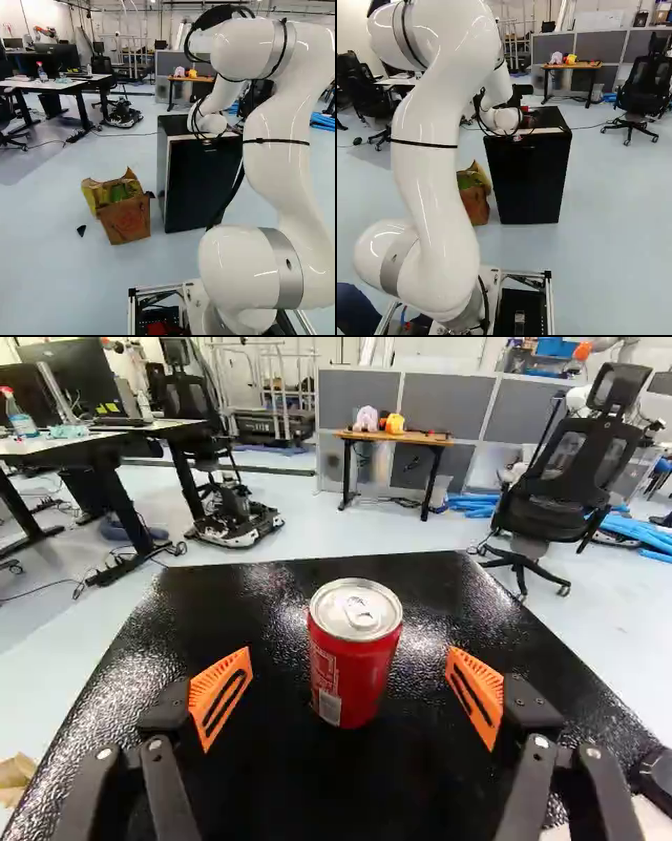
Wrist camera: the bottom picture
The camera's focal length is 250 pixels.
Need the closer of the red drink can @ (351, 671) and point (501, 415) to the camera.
red drink can @ (351, 671)
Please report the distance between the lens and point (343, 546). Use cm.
207.6
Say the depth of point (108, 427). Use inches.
54.3
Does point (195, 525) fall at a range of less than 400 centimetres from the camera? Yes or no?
Yes.
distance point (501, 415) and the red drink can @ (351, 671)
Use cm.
321.1
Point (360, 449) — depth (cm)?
266.1
